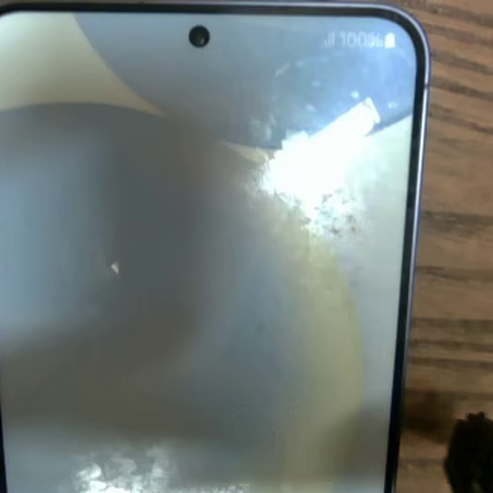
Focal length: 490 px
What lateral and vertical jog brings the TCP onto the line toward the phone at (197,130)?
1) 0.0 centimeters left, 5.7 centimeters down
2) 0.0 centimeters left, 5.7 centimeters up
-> 2
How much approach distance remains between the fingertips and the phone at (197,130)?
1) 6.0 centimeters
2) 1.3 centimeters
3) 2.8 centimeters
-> 2
